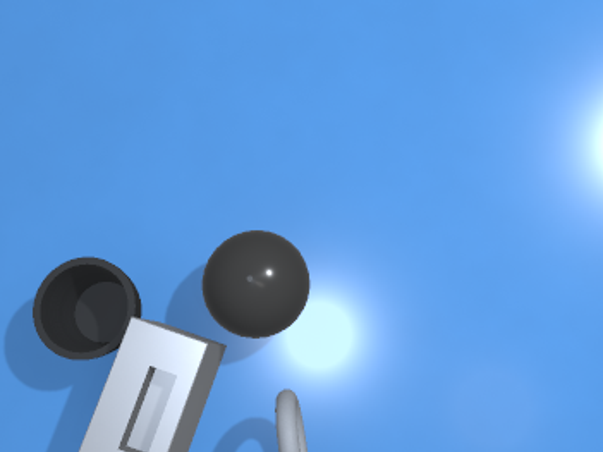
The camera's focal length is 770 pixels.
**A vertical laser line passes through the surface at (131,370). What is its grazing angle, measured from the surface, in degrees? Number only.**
90

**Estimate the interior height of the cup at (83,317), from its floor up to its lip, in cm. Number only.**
3.5

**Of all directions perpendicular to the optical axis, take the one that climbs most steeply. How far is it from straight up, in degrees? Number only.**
80

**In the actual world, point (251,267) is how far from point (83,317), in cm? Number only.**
11.4

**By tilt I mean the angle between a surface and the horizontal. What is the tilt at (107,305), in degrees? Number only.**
0

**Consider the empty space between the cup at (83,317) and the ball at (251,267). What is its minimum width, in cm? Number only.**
3.4

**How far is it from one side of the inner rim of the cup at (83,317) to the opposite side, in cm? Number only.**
4.5

